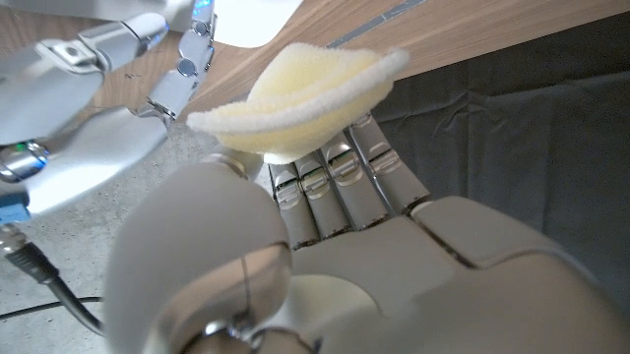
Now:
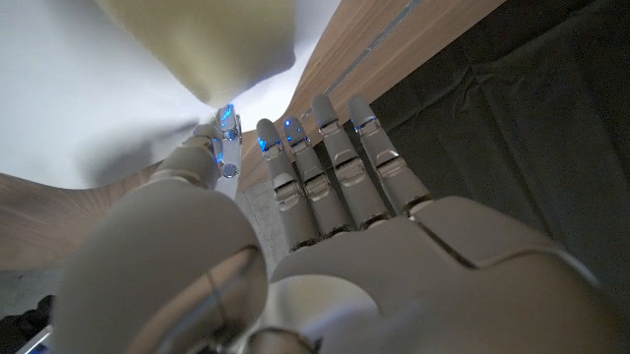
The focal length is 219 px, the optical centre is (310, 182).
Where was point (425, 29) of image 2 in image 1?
[444, 29]
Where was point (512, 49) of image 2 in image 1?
[507, 92]
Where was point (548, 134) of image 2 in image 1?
[502, 182]
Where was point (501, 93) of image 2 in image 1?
[481, 129]
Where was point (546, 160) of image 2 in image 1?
[491, 204]
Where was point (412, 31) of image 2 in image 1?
[431, 23]
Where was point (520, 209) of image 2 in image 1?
hidden
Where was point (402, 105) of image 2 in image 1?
[395, 103]
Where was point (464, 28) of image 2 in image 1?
[477, 50]
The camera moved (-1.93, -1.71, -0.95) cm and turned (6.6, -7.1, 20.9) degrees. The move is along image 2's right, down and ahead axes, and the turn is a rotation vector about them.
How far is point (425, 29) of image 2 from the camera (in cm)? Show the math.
In image 1: (444, 29)
Lens distortion: small, but non-square pixels can throw off triangulation
Estimated depth ≈ 30.2 cm
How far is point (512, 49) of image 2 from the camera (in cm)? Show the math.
In image 1: (507, 92)
Lens distortion: small, but non-square pixels can throw off triangulation
Estimated depth ≈ 36.3 cm
